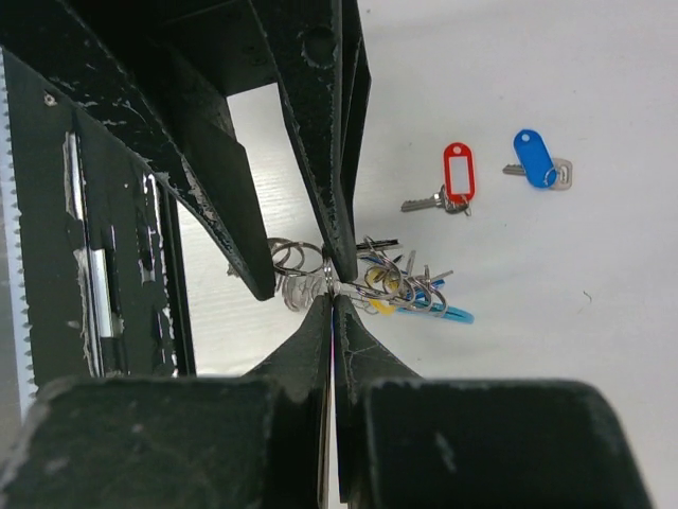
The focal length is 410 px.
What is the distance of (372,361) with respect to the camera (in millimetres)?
87

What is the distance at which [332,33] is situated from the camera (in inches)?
3.51

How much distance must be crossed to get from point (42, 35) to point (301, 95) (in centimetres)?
5.3

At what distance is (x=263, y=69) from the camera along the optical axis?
144mm

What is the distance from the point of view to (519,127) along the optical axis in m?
0.322

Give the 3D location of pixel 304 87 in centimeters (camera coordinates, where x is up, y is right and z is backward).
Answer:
(4.0, -0.8, -9.8)

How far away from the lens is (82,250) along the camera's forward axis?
0.324 m

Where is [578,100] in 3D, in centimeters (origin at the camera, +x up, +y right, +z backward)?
(12.2, 18.8, -32.1)

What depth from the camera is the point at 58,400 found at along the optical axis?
3.3cm

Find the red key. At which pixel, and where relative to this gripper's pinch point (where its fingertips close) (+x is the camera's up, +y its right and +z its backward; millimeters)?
(456, 175), offset (79, 93, -171)

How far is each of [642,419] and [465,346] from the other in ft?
0.459

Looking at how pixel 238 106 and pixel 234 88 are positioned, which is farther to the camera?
pixel 238 106

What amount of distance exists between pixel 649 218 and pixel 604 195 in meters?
0.038

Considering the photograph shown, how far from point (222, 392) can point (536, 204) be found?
13.00 inches

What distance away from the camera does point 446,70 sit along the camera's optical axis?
32.7 centimetres

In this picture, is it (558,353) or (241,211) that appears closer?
(241,211)

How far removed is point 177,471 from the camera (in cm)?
3.0

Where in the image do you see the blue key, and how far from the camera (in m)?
[538, 161], 0.315 m

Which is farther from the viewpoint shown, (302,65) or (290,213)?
(290,213)
